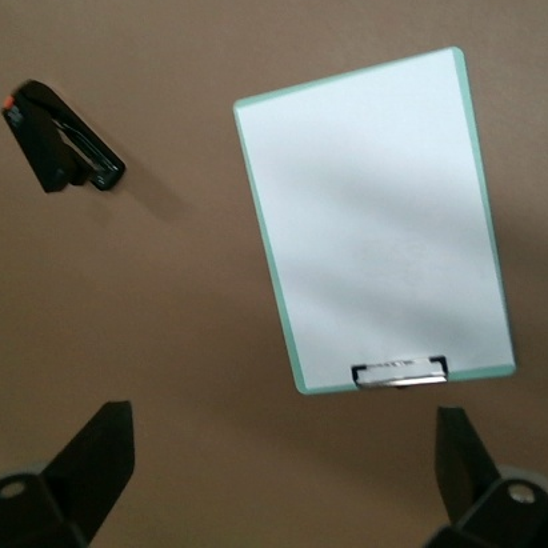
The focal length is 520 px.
[request] How far are the gripper fingertips from the white clipboard at (366, 164)?
[reply] 35.2 centimetres
